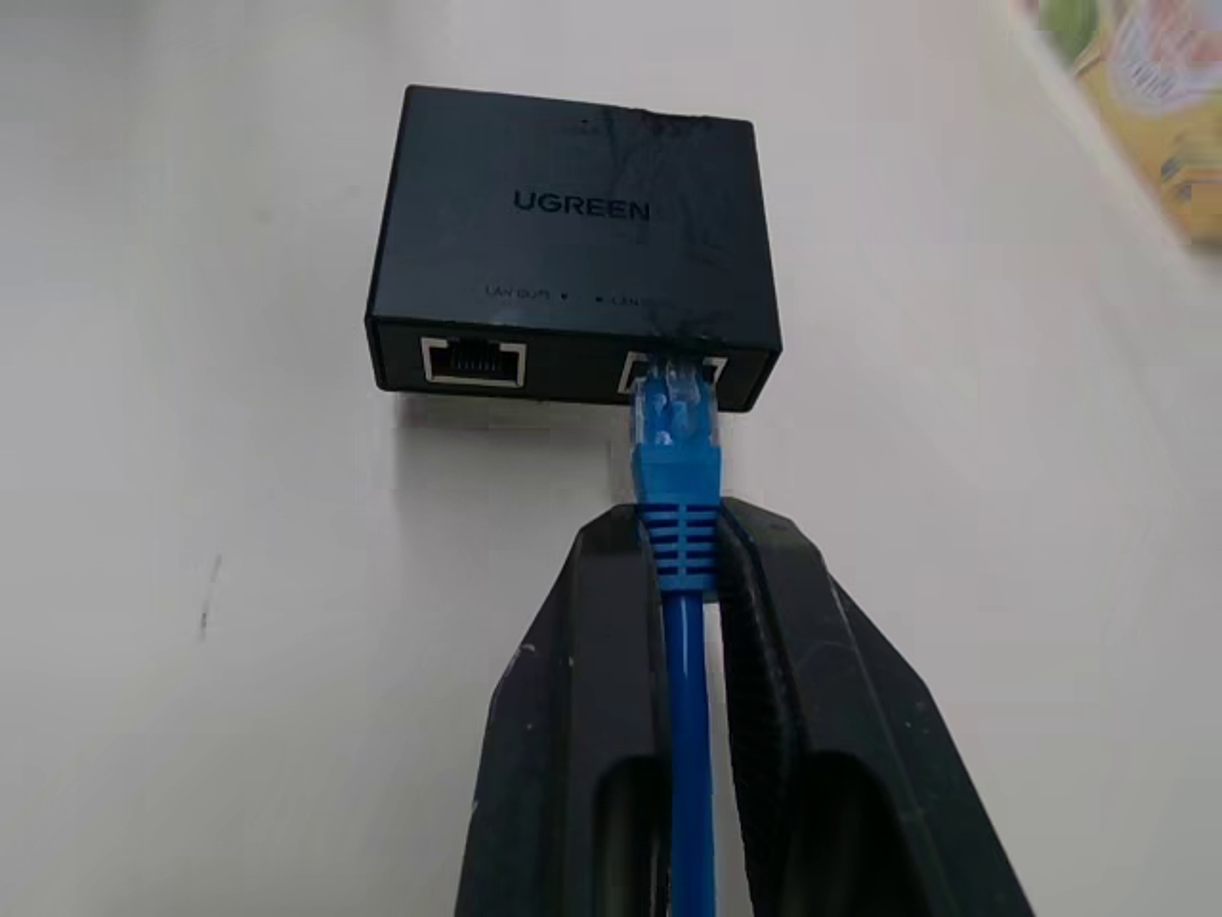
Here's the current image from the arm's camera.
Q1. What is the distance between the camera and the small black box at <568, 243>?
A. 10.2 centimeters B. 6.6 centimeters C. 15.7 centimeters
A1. A.

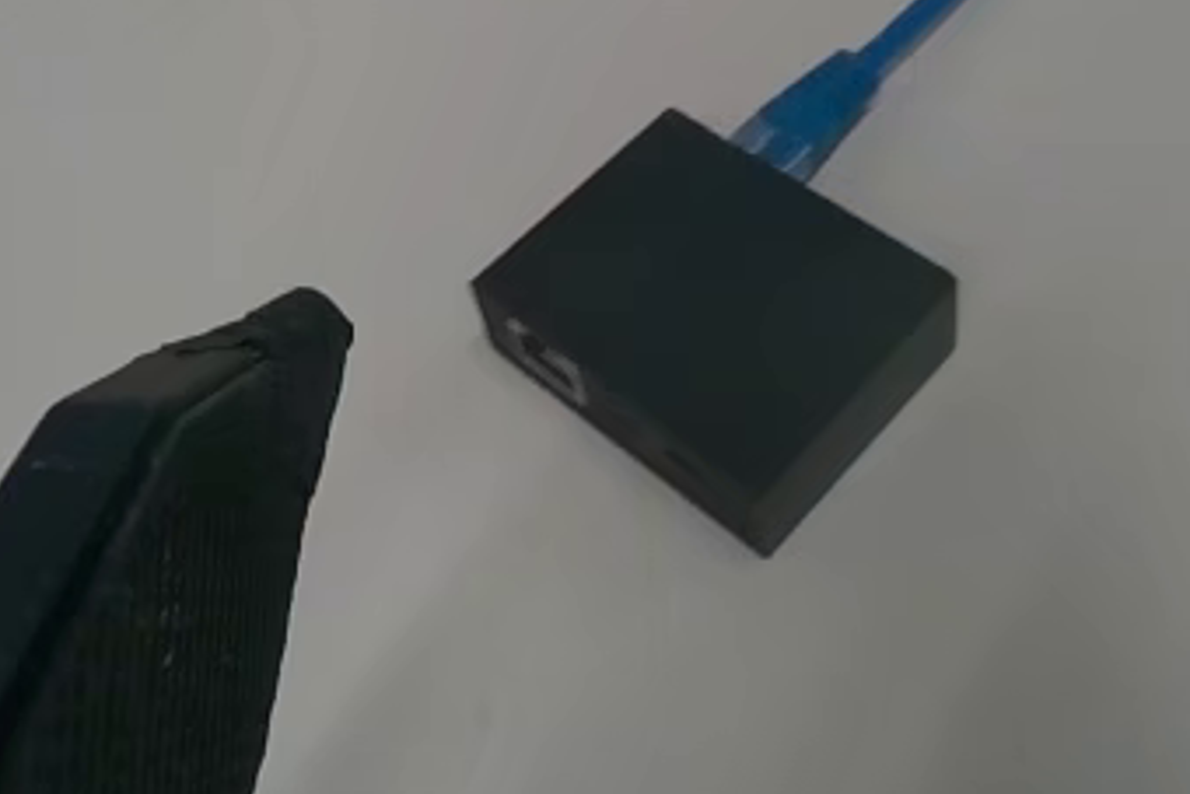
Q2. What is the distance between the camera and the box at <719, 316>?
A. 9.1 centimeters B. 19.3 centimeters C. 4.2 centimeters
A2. B.

